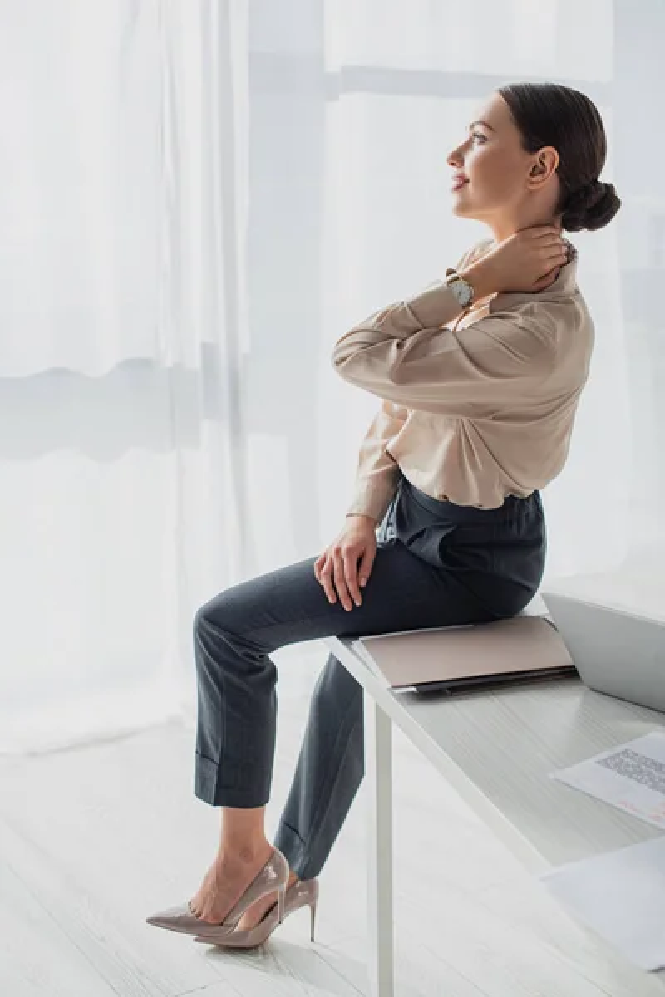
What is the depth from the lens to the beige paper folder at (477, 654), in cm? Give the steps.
Edge pixels: (373, 667), (563, 641)
Actual size across the line of sight ≈ 23.4 cm
Size in pixels = √((563 − 373)² + (667 − 641)²) = 192 px
Focal length ≈ 1320 px
Distance = focal length × actual size / size in pixels = 1320 × 23.4 / 192 = 160.9 cm
